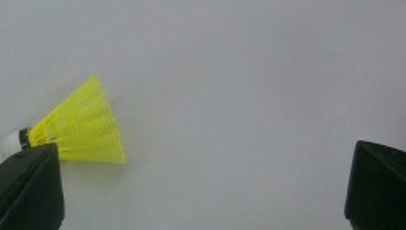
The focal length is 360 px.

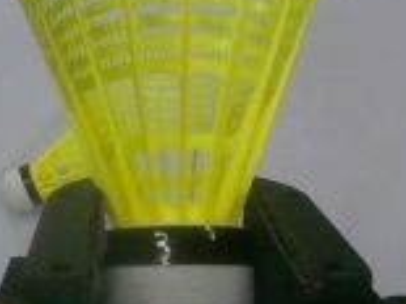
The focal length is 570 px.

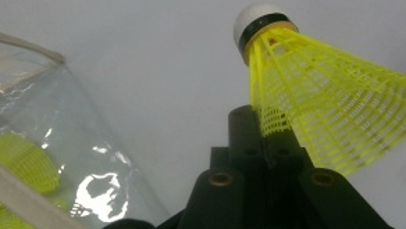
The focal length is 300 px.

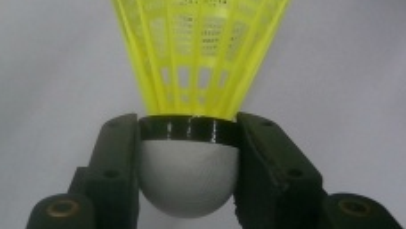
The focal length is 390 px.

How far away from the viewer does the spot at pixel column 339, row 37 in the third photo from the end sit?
Roughly 481 mm.
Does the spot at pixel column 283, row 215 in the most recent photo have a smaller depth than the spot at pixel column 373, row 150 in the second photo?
Yes.
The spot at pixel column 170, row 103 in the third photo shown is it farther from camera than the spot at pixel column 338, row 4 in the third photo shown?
No.
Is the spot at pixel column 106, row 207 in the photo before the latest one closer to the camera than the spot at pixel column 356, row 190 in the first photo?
No.
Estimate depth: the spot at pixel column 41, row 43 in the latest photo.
Roughly 199 mm.
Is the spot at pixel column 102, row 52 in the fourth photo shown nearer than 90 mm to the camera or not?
No.
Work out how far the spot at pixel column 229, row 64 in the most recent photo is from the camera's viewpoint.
Roughly 88 mm.
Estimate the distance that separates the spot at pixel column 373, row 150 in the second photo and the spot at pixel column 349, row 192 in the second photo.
Roughly 43 mm.
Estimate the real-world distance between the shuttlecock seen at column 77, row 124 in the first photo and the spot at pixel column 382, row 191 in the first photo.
Roughly 183 mm.
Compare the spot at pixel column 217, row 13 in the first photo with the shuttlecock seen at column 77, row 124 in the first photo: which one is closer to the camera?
The shuttlecock seen at column 77, row 124 in the first photo.
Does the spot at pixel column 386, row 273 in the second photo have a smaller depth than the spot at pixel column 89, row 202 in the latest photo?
No.
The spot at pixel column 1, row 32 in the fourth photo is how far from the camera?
Roughly 193 mm.
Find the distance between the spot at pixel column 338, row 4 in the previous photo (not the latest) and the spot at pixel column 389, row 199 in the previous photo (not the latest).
Roughly 276 mm.
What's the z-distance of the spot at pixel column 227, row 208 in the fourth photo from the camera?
Roughly 207 mm.
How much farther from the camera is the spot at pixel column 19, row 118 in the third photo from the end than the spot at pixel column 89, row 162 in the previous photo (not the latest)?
58 mm.
